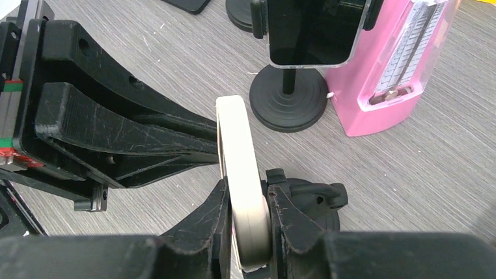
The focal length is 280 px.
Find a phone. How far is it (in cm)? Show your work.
Pixel: (313, 26)
Edges: (267, 33), (358, 33)
Size in the image = 358 - 267 = 91 px
True size ≈ 7.2 cm
Distance from the camera = focal length · true size / size in the image = 280 · 7.2 / 91 = 22.2 cm
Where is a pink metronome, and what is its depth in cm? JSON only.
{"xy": [377, 84], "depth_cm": 30.6}
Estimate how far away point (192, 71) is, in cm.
44.0
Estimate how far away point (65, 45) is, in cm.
11.7
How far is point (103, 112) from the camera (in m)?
0.130
